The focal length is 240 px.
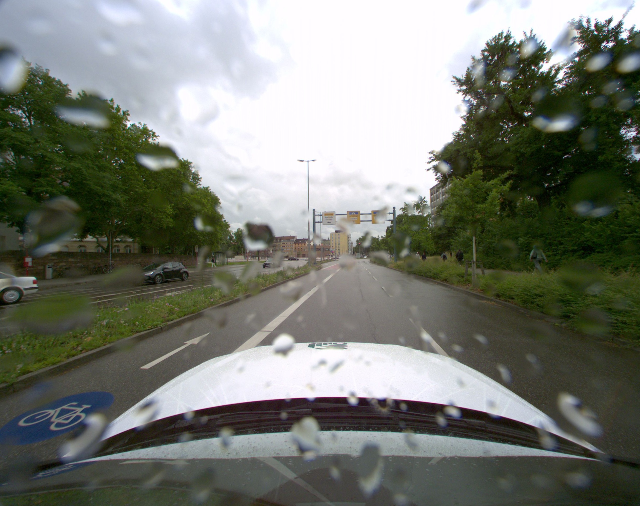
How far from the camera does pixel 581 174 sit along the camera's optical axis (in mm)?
20261

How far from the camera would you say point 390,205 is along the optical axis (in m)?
31.2

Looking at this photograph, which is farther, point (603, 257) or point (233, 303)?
point (603, 257)

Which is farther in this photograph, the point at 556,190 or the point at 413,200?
the point at 413,200

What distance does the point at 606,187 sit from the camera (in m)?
16.3

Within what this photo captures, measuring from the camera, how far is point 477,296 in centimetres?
850

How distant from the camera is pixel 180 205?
31069 millimetres

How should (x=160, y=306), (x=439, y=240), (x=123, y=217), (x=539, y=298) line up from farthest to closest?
(x=439, y=240) → (x=123, y=217) → (x=539, y=298) → (x=160, y=306)

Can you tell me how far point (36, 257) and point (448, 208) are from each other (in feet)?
96.6

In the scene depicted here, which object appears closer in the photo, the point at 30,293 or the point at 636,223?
the point at 30,293

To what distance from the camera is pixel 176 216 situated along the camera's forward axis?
106 feet

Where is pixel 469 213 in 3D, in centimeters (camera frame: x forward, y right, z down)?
(1061, 641, -169)

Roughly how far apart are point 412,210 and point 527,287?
57.2m

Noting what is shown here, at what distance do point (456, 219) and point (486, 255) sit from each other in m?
12.6

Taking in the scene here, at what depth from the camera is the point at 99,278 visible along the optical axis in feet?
65.2

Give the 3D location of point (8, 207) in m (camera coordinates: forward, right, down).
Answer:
(15.04, -19.85, -2.73)

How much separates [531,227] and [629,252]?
581 centimetres

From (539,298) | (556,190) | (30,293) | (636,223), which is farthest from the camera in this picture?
(556,190)

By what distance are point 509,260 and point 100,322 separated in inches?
849

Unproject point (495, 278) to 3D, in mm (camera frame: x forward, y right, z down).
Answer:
(8061, 5760, 908)

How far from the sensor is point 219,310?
6441 mm

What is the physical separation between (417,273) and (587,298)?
12603 mm

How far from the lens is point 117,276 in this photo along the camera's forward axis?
22.5 metres
